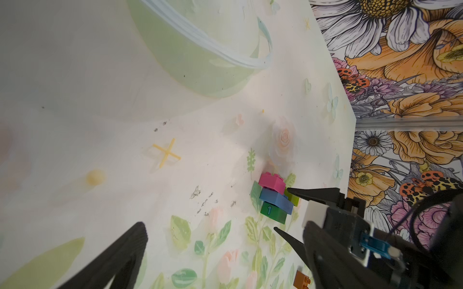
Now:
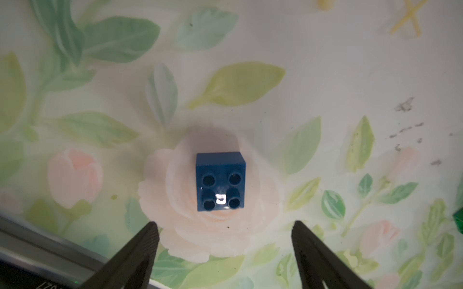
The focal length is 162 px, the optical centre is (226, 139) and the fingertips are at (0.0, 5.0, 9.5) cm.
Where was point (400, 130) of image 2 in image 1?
[201, 205]
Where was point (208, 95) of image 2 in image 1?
out of view
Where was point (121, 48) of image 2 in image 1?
out of view
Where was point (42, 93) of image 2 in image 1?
out of view
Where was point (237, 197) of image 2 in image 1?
out of view
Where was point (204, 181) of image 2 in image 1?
out of view
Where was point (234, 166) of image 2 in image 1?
out of view
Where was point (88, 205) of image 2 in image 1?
out of view
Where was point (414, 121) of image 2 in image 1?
[207, 195]
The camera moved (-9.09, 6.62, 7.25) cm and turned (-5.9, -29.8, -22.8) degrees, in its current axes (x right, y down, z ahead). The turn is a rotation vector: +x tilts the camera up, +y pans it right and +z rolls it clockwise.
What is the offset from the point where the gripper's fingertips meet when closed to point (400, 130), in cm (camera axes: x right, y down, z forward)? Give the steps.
Same point in image 1: (201, 205)
Lens distortion: small
With the camera's turn undone = (201, 205) rotated by (5.9, 29.8, 22.8) degrees = (264, 190)
Shift in x = 264 - 400 = -136 px
Pixels from centre = 264 - 226 = 38 px
Depth = (focal length * move right - pixels from centre * move ahead) / shift = (162 * (-9.09) - 38 * 7.25) / (-136) = (-1472.58 - 275.5) / (-136) = -1748.08 / (-136) = 12.9 cm
Right of the camera = (x - centre x) * depth / focal length = (400 - 226) * 12.9 / 162 = 13.9 cm
Down from the camera = (y - centre y) * depth / focal length = (130 - 139) * 12.9 / 162 = -0.7 cm
Offset = (right, down, depth) - fingertips = (13.9, -0.7, 12.9) - (0.0, 5.0, 9.5) = (13.9, -5.7, 3.4) cm
Between the fingers? no
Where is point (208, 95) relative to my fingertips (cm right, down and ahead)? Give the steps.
Same point in image 1: out of view, so can't triangulate
Depth by eye ~ 10.8 cm
Right of the camera = (x - centre x) * depth / focal length = (208 - 226) * 10.8 / 162 = -1.2 cm
Down from the camera = (y - centre y) * depth / focal length = (95 - 139) * 10.8 / 162 = -2.9 cm
Offset = (right, down, depth) - fingertips = (-1.2, -2.9, 10.8) - (0.0, 5.0, 9.5) = (-1.2, -7.9, 1.3) cm
Between the fingers? no
